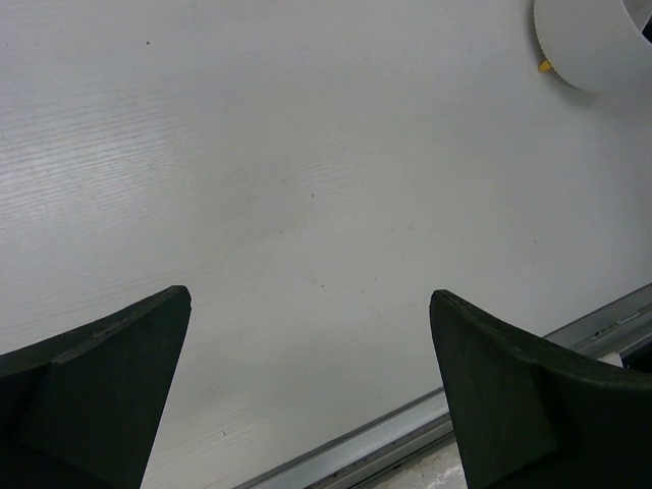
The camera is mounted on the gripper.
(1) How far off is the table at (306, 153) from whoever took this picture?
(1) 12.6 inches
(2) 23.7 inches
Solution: (1) 12.6 inches
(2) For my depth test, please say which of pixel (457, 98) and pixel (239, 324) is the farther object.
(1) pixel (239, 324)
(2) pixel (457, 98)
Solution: (2) pixel (457, 98)
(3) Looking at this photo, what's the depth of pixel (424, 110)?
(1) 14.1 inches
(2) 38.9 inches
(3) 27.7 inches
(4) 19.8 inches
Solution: (1) 14.1 inches
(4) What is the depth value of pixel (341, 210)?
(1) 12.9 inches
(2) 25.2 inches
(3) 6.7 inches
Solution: (1) 12.9 inches
